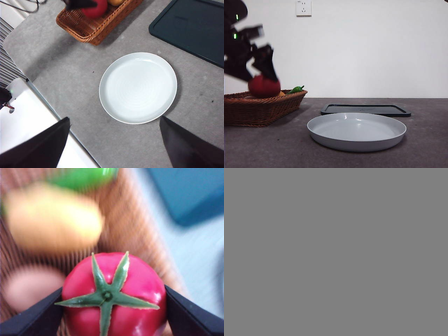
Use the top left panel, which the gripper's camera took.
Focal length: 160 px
the plate at (138, 87) offset from fingertips along pointing direction: 250 millimetres
lateral gap from the jaws to the plate at (138, 87): right: 57 millimetres
